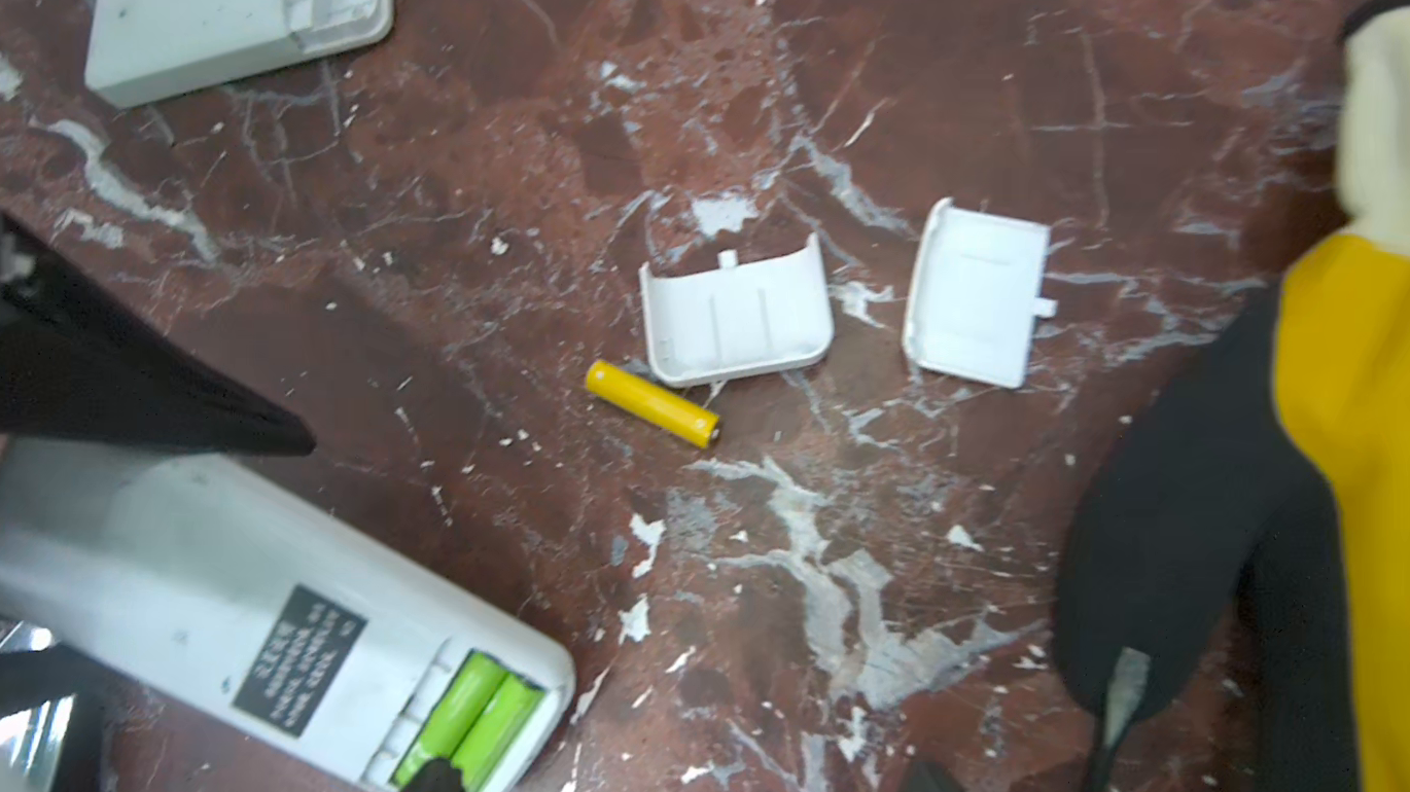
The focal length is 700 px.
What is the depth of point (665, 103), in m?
0.246
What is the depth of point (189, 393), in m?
0.152
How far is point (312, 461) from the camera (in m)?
0.235
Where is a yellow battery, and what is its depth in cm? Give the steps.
Position in the image: (638, 396)
Edge pixels: (589, 371), (716, 435)
Size in the image = √((716 − 589)² + (435 − 371)²) = 142 px
True size ≈ 4.4 cm
Depth = focal length × true size ÷ size in the image = 700 × 4.4 ÷ 142 = 21.7 cm
